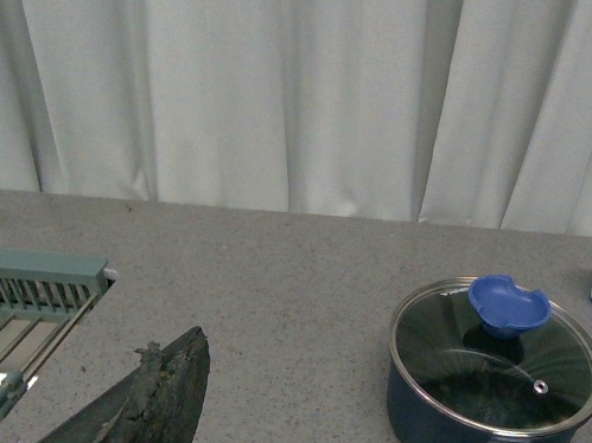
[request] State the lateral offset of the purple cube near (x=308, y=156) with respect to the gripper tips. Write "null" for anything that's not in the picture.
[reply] null
